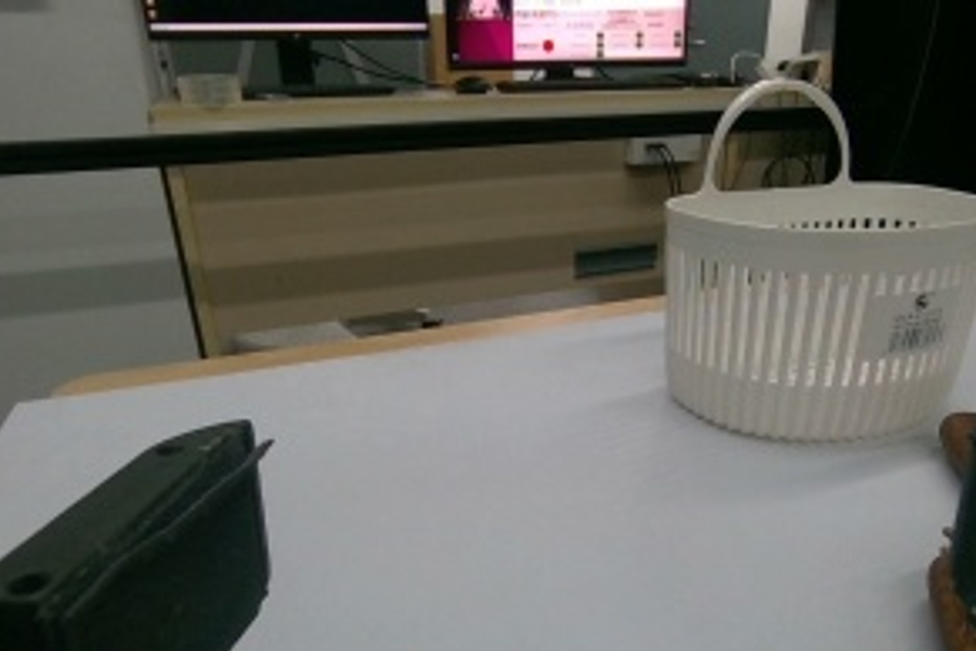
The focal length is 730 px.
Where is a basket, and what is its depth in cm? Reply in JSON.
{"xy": [826, 307], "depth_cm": 30.8}
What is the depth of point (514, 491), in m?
0.309
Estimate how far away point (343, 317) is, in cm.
150.6
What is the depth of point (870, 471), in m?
0.319
